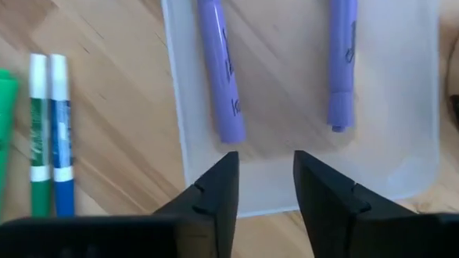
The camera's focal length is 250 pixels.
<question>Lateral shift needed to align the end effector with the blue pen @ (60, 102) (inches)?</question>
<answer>Just about 5.5 inches to the left.</answer>
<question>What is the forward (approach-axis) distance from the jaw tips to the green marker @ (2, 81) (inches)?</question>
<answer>2.7 inches forward.</answer>
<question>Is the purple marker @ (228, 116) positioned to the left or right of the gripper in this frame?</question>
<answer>Confirmed: left.</answer>
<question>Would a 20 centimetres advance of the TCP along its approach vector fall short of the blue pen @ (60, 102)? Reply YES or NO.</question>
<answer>NO.</answer>
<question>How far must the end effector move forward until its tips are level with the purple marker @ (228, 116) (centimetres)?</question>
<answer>That'd be 6.3 centimetres.</answer>
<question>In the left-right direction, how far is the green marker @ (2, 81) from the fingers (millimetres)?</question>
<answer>It's 171 millimetres to the left.</answer>
